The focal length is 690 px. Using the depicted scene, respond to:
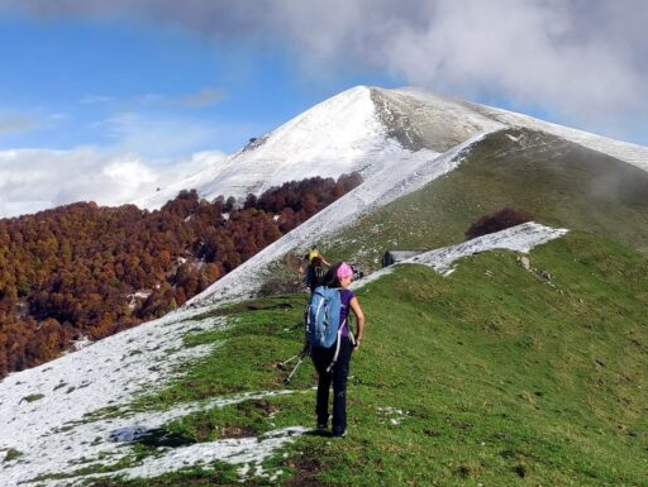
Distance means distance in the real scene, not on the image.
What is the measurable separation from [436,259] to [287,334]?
22992 mm

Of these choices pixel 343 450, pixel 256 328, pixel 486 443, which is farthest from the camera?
pixel 256 328

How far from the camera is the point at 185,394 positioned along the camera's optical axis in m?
26.5

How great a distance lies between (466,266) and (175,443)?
33.3m

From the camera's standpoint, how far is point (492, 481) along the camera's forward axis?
18.6m

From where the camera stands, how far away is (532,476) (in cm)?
1994

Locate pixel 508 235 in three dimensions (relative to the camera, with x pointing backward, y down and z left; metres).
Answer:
(-60.73, -0.68, -15.33)

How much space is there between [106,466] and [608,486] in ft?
47.3

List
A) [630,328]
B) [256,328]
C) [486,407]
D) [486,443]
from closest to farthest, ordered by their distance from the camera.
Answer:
[486,443]
[486,407]
[256,328]
[630,328]

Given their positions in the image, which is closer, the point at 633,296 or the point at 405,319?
the point at 405,319

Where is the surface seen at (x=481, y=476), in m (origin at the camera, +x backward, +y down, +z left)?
(-18.79, 6.01, -3.97)

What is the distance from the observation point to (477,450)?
21.0 metres

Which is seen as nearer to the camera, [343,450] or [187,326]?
[343,450]

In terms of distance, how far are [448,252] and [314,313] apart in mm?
40233

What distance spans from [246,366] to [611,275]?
3615 cm

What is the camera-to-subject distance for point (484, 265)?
168ft

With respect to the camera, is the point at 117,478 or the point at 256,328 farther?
the point at 256,328

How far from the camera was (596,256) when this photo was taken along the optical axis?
57.4 meters

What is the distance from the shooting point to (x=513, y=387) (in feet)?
113

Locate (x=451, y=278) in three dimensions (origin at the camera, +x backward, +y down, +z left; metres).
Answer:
(-47.87, 2.37, -8.34)

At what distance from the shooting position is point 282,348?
31671 millimetres

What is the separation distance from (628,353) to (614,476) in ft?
82.8

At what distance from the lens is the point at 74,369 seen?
39832 millimetres
